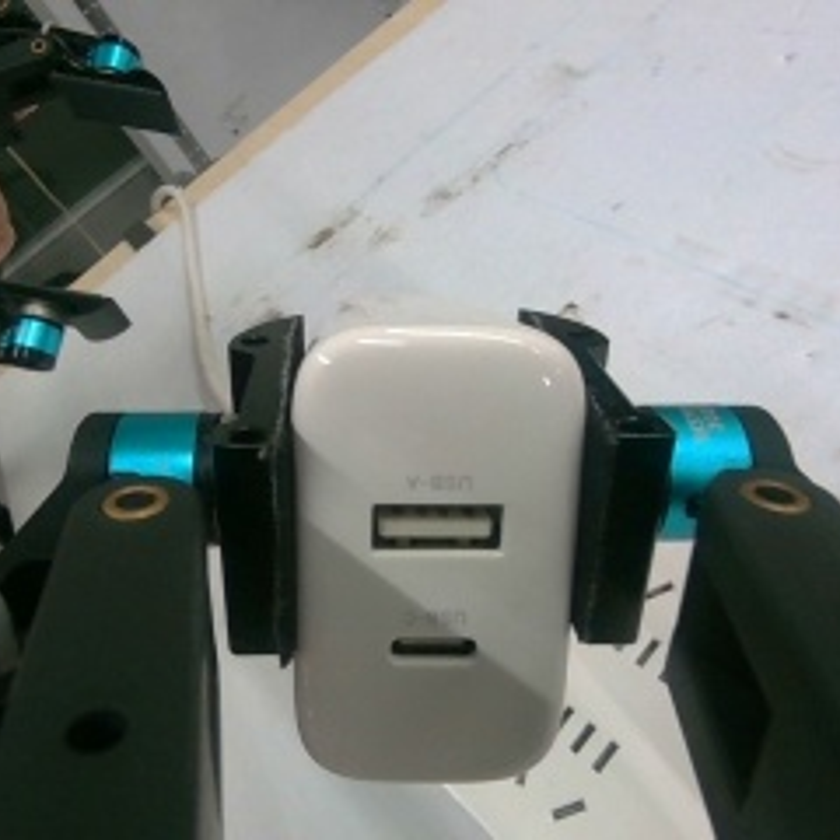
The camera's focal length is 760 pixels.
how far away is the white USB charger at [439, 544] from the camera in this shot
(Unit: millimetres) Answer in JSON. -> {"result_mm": 88}
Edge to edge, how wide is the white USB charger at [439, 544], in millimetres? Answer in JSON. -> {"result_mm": 31}
